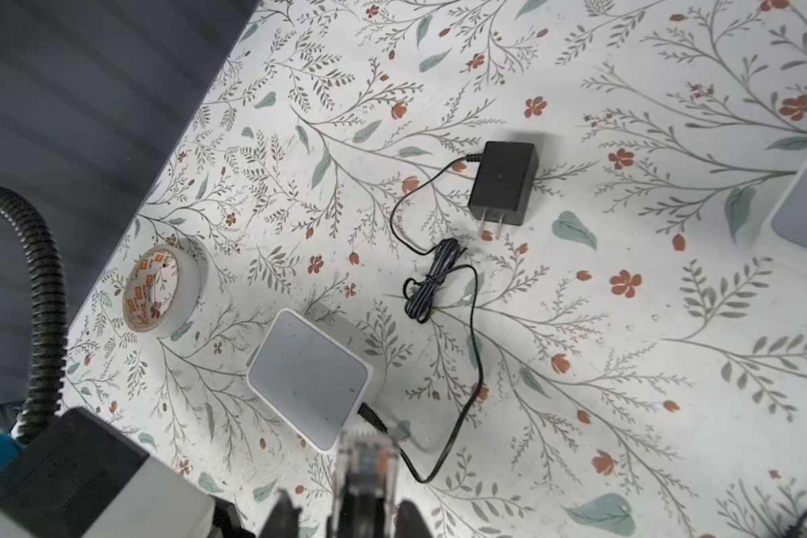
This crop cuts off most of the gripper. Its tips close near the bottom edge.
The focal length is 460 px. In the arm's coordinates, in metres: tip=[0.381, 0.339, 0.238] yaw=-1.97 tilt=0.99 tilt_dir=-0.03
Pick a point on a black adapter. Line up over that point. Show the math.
Black adapter: pixel (510, 161)
Where the gripper would land: (523, 498)
Error right in the image ≈ 0.029 m, ignoring height (the point only appears left of the landing spot because of the viewpoint)
Error up in the image ≈ 0.199 m
Image right, in the arm's axes = (cos(yaw), sin(yaw)) = (cos(-1.97), sin(-1.97)) = (-0.389, -0.921)
Image up, in the arm's axes = (-sin(yaw), cos(yaw)) = (0.921, -0.389)
Move = error right × image right + error up × image up = 0.029 × (-0.389, -0.921) + 0.199 × (0.921, -0.389) = (0.172, -0.104) m
Goal = tip + move = (0.381, 0.339) + (0.172, -0.104) = (0.553, 0.235) m
Distance to move = √(0.172² + (-0.104)²) = 0.201 m
Lined up before moving (within 0.02 m)? 0.201 ≥ 0.02, so no
